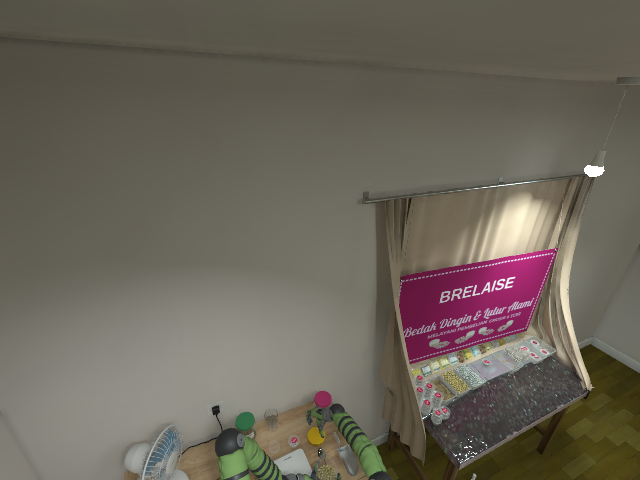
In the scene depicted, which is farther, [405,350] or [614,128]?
[614,128]

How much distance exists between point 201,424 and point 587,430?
309.0 cm

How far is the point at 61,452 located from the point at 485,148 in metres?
2.48

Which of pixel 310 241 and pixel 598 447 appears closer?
pixel 310 241

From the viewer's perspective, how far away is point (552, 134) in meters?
1.87

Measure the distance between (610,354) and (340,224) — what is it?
384.0 centimetres

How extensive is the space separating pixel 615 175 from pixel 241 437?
3.04 meters

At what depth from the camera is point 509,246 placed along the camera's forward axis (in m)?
2.09

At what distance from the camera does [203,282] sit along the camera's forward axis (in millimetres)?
1314

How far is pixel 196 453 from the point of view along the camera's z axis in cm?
160.4

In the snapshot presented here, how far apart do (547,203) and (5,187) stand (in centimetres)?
271.3

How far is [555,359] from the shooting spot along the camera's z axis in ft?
7.62

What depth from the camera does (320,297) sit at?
1.62m

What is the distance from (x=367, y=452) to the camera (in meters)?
1.23

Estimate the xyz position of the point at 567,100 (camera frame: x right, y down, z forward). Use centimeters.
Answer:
(142.8, -80.5, 180.2)

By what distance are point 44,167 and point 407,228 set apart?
148.9 centimetres

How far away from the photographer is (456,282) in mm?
1906

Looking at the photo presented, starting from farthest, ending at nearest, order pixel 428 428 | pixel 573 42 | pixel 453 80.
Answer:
pixel 428 428 > pixel 453 80 > pixel 573 42

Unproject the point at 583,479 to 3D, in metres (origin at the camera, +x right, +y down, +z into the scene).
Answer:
(1.918, 1.744, 2.274)

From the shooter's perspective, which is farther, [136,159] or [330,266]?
[330,266]

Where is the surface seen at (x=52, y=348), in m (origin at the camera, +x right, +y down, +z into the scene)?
(-1.000, 0.406, 1.168)

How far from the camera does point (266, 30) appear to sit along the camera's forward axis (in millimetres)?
627

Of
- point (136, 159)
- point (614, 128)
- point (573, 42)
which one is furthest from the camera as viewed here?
point (614, 128)
